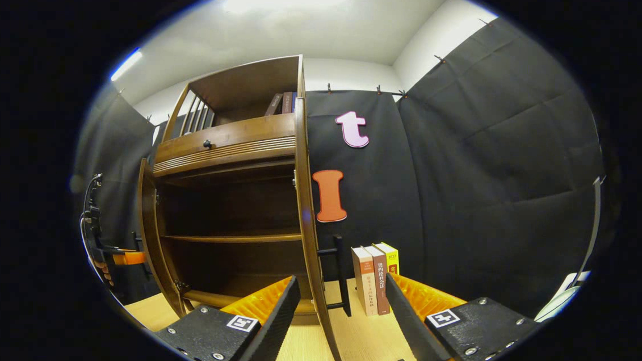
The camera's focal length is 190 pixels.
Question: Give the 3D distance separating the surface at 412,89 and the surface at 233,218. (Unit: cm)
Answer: Roughly 153.6 cm

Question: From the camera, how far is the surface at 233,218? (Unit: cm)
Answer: Roughly 83.5 cm

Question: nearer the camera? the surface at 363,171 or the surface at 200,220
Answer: The surface at 200,220

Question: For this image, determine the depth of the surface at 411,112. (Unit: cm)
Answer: Roughly 113.3 cm

